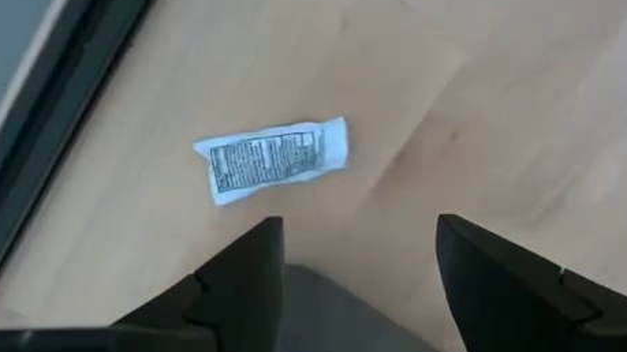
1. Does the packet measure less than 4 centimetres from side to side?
yes
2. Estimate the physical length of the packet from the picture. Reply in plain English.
Around 5.8 centimetres, longest side.
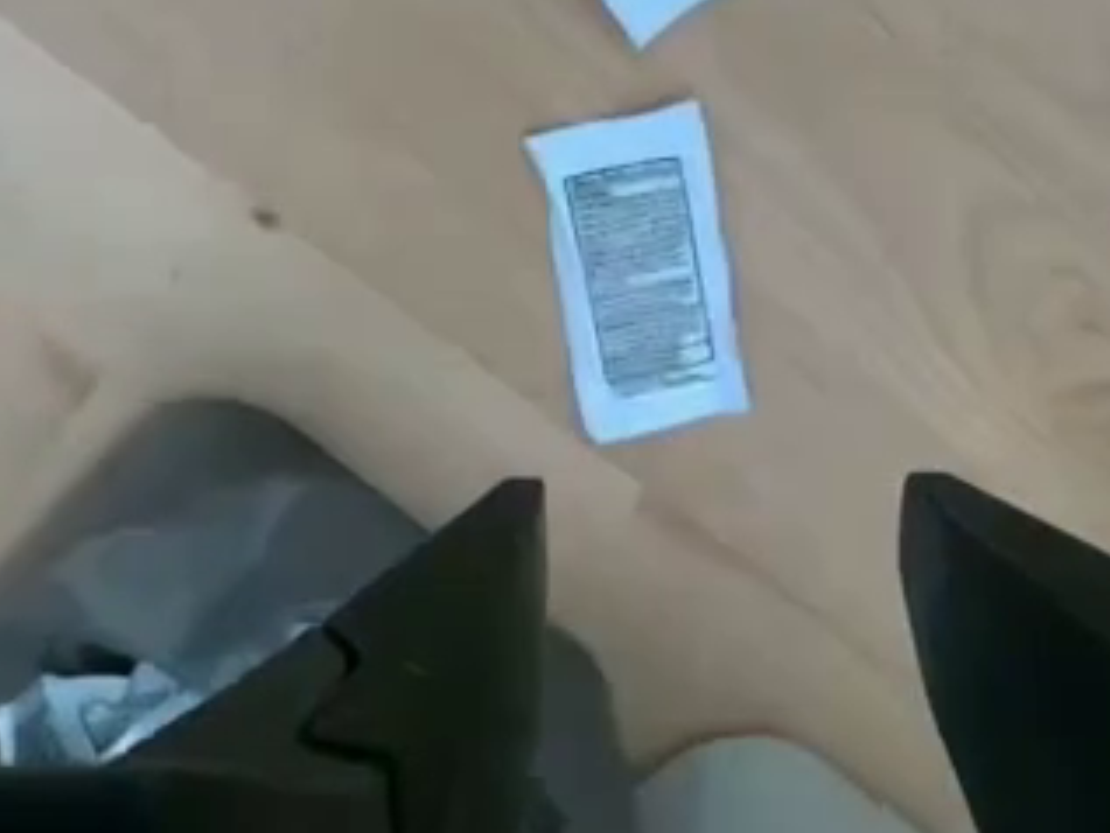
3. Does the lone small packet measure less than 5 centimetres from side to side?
yes
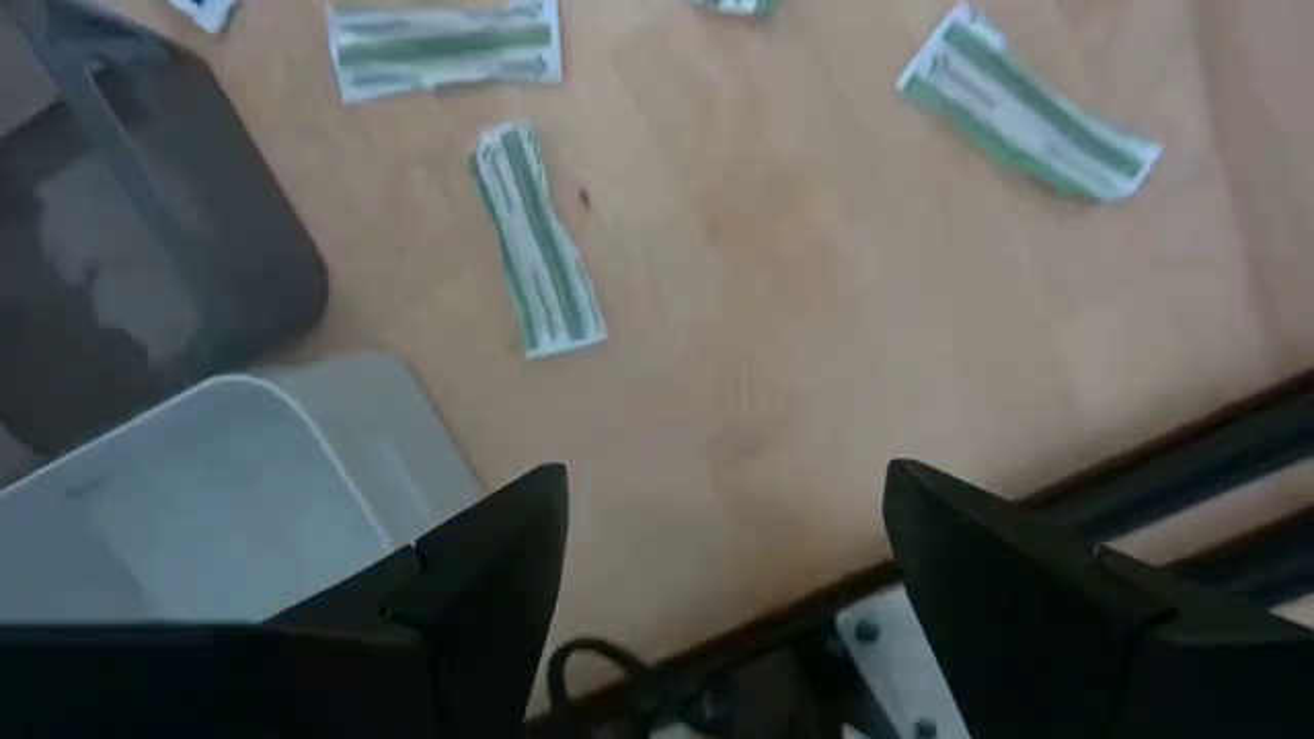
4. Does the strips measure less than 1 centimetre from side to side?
no
